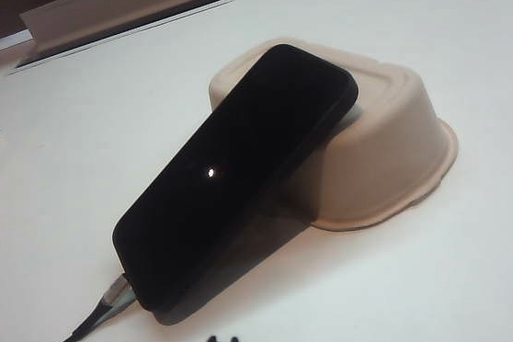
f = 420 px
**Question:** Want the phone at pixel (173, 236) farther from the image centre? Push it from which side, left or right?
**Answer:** right

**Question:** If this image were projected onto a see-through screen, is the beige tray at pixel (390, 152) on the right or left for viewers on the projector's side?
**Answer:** right

